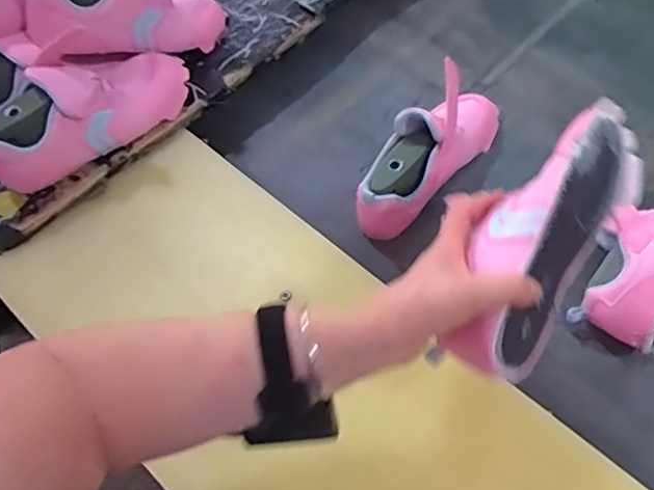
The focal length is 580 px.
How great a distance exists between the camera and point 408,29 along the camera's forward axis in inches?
32.30

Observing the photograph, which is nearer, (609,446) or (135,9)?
(609,446)

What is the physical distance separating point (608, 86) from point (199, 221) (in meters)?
0.546

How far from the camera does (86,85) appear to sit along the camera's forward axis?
0.639 metres

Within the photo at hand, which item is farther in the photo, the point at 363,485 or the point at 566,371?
the point at 566,371

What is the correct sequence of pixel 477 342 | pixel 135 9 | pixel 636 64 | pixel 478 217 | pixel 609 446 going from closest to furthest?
pixel 477 342 → pixel 478 217 → pixel 609 446 → pixel 135 9 → pixel 636 64

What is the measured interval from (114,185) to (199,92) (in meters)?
0.150

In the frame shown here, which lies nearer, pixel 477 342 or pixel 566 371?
pixel 477 342

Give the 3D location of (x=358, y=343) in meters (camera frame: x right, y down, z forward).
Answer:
(0.022, 0.067, 0.391)

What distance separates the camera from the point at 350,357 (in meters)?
0.394

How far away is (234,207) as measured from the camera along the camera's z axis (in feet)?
2.030

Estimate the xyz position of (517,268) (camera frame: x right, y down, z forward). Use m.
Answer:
(0.135, 0.017, 0.403)

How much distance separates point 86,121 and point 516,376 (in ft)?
1.677

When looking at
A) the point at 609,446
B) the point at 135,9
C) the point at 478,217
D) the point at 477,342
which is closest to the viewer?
the point at 477,342

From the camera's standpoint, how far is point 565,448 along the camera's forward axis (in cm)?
46.4

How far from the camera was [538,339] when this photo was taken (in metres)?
0.425

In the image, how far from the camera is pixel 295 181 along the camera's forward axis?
73.8cm

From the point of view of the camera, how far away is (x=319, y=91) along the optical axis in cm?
78.3

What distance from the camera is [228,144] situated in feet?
2.466

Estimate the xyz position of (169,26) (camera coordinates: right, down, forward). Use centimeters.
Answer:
(-18.0, -25.4, 71.1)

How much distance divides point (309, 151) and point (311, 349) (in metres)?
0.406

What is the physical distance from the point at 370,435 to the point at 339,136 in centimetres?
39.4

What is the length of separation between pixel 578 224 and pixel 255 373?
0.258m
